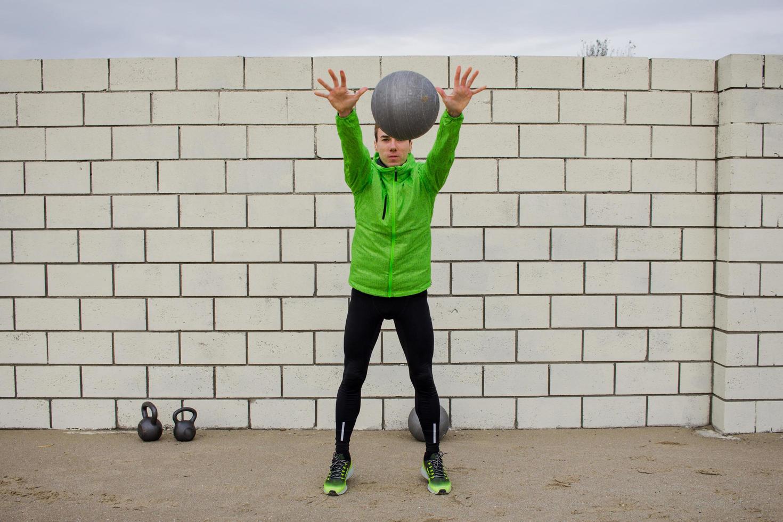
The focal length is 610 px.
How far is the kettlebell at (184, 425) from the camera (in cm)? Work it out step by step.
Edges: (184, 406), (184, 441)
Real size ≈ 19.6 cm
Size in the image = 441 − 406 = 35 px
Distance = focal length × real size / size in the image = 610 × 19.6 / 35 = 341.6 cm
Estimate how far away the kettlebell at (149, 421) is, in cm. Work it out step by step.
Edges: (147, 401), (151, 441)
Real size ≈ 22.6 cm
Size in the image = √((151 − 147)² + (441 − 401)²) = 40 px
Distance = focal length × real size / size in the image = 610 × 22.6 / 40 = 344.6 cm
